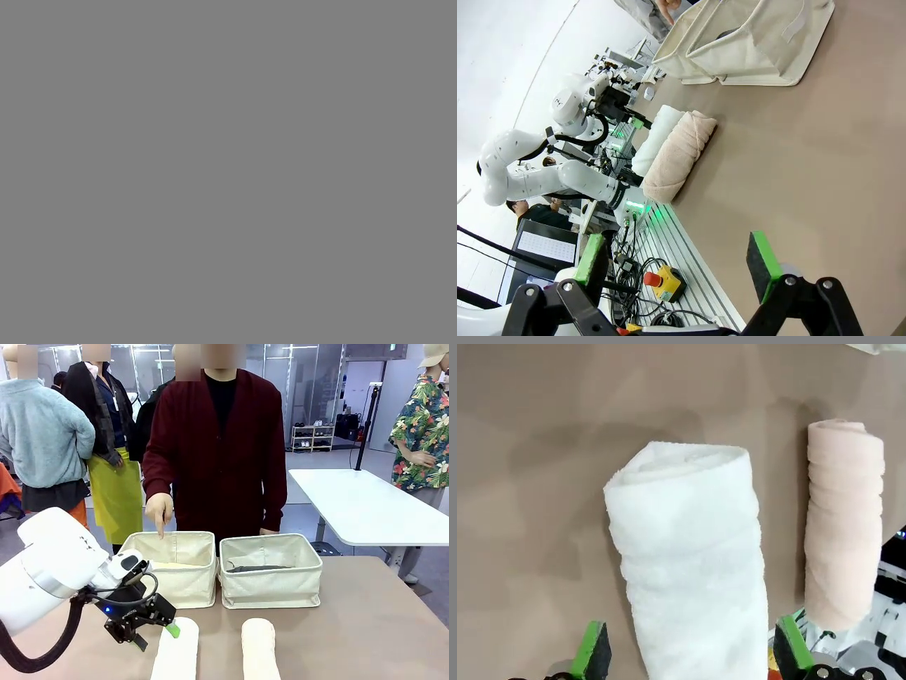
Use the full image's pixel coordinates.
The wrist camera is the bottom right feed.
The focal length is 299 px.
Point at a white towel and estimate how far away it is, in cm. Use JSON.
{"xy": [692, 612], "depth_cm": 16.0}
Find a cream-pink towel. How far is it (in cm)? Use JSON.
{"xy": [844, 522], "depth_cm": 24.5}
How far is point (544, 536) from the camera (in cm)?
16.7
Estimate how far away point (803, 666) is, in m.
0.098
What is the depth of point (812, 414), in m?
0.268
